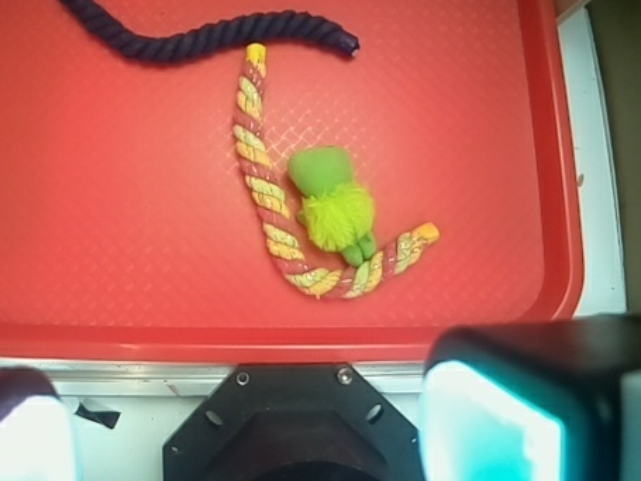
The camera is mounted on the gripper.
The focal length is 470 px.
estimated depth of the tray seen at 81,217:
27.4 centimetres
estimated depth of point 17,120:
27.0 centimetres
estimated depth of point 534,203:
32.6 centimetres
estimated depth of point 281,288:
29.1 centimetres
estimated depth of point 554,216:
32.0 centimetres
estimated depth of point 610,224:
34.4 centimetres
